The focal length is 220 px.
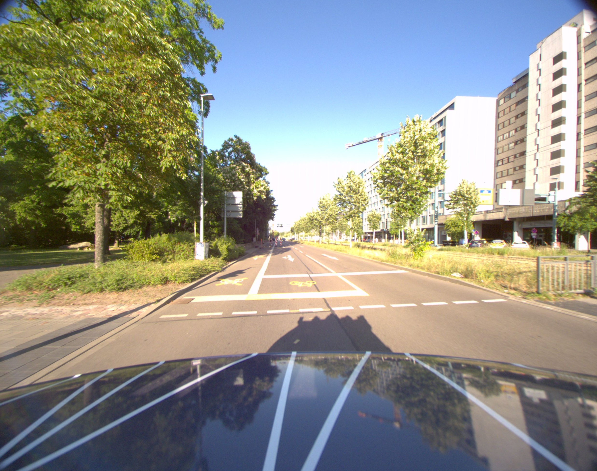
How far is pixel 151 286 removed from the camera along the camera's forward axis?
20.6 ft

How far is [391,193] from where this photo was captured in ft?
39.9

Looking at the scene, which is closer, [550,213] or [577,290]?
[577,290]

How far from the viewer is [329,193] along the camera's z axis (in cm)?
3134

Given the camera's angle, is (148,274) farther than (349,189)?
No

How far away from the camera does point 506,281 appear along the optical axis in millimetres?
6414

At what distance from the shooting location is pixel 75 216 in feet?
79.2

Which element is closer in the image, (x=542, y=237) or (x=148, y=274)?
(x=148, y=274)

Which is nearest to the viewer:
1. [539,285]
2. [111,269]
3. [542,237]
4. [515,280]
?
[539,285]

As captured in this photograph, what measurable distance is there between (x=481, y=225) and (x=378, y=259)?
1720 inches

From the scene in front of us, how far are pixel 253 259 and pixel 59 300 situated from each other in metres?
11.8

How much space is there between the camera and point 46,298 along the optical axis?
5526 mm

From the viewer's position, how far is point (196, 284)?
7455 millimetres

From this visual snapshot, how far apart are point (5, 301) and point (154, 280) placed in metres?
3.25

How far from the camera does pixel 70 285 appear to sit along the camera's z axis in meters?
5.94

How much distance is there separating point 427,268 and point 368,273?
91.3 inches

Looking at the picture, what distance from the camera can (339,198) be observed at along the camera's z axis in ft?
72.0

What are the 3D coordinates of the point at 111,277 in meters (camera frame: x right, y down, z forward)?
(-5.67, 1.26, 6.50)

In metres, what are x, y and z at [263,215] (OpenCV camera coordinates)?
(-6.02, -3.42, 37.10)

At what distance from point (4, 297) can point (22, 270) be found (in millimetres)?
7513

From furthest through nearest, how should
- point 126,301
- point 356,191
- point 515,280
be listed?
point 356,191 > point 515,280 > point 126,301

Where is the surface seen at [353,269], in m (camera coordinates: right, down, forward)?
(2.72, 1.69, 10.98)

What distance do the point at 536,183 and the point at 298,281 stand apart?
56.9 meters
